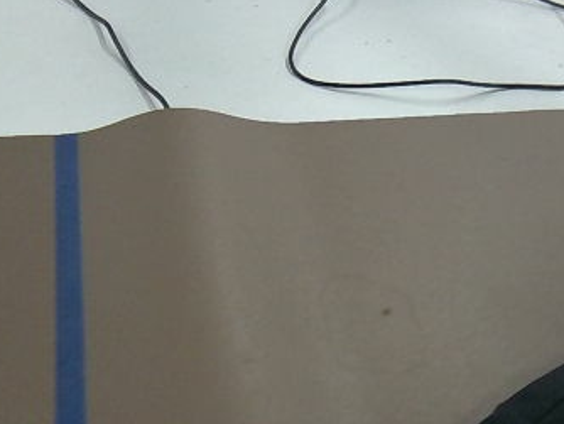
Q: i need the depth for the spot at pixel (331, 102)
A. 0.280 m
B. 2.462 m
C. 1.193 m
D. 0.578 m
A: D
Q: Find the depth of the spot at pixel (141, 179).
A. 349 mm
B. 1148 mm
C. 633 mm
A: A
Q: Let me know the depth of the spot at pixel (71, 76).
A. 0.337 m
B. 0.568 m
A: B
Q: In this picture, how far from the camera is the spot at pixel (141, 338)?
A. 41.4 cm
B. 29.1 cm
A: B
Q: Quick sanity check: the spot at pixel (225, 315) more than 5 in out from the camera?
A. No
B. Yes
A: B
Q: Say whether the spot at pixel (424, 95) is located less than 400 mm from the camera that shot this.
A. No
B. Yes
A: A
